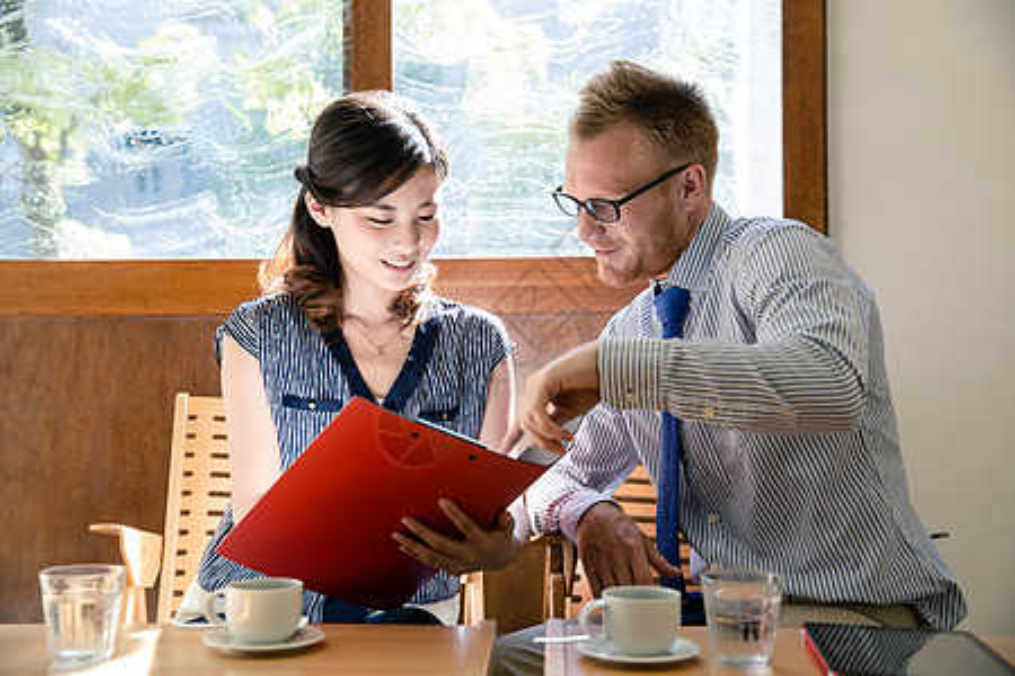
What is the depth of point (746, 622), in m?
1.127
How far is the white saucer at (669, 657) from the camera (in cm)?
118.1
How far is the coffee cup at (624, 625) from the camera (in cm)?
116.3
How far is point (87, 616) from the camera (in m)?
1.200
